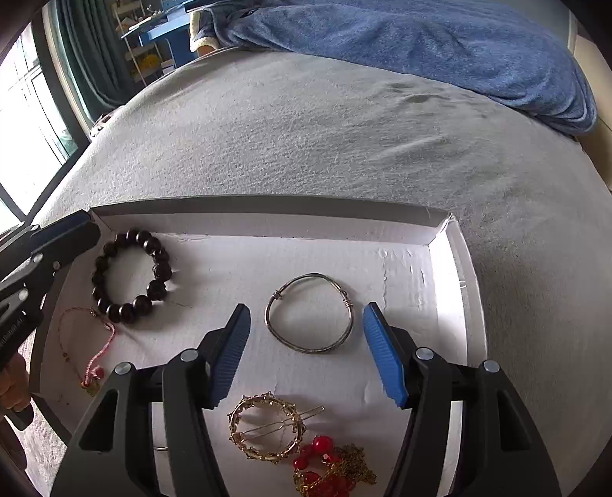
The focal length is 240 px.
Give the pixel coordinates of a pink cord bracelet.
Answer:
(102, 345)

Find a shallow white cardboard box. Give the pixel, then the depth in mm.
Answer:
(269, 207), 138 mm

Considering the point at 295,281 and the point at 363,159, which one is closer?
the point at 295,281

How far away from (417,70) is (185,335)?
2.366 feet

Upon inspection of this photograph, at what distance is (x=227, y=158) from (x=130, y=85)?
1949 millimetres

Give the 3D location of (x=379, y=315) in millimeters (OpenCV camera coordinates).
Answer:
(33, 30, 100)

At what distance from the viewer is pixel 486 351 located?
0.08m

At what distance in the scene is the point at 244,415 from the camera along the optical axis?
9.5 cm

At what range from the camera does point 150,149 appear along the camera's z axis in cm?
26.2

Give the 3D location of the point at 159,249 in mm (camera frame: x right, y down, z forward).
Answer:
(-104, 0, 148)

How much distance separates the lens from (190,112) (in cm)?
31.8

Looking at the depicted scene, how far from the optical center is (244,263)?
14.9 cm

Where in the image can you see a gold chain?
(332, 468)

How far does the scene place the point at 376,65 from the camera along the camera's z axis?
487 mm

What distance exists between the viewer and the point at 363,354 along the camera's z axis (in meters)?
0.11

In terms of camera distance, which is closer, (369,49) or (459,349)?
(459,349)

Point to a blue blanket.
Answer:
(424, 43)

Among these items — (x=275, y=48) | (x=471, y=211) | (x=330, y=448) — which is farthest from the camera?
(x=275, y=48)

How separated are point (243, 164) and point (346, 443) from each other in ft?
0.77

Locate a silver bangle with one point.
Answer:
(308, 349)

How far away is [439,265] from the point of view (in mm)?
126

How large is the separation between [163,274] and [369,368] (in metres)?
0.14

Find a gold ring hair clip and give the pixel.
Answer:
[265,427]
